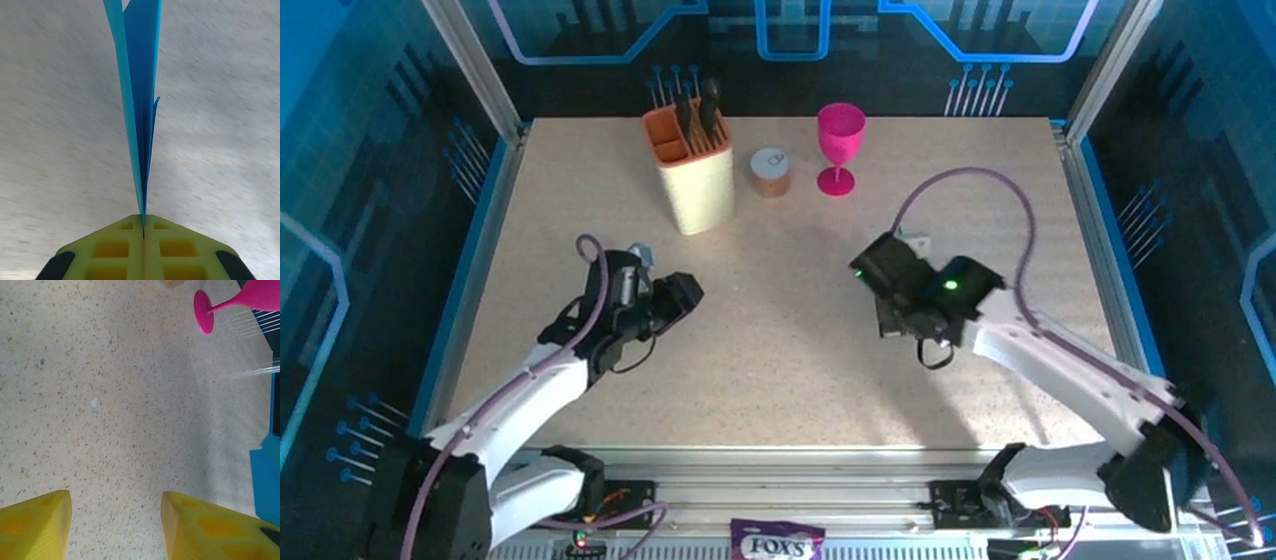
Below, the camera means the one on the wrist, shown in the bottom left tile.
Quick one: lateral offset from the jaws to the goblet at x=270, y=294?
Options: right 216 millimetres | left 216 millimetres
right 216 millimetres
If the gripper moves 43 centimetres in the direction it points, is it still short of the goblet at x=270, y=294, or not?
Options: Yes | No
No
